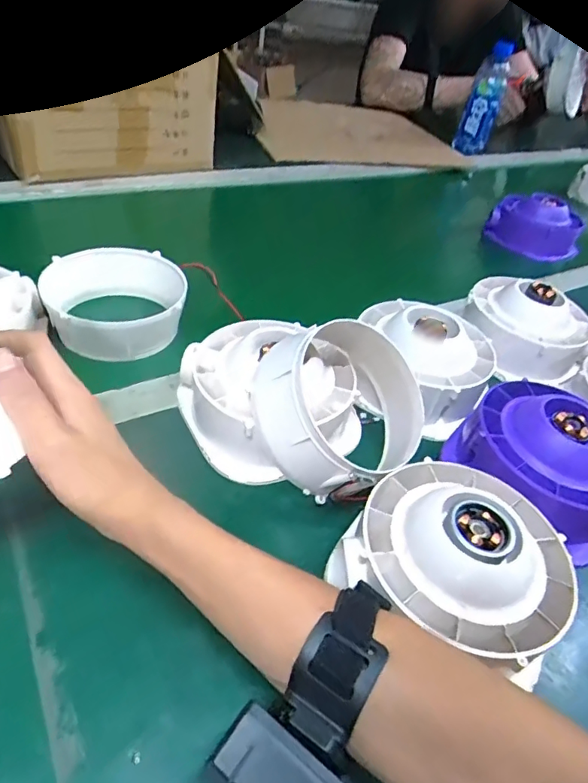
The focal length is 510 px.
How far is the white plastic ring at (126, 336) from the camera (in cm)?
47.7
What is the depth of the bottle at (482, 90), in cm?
111.3
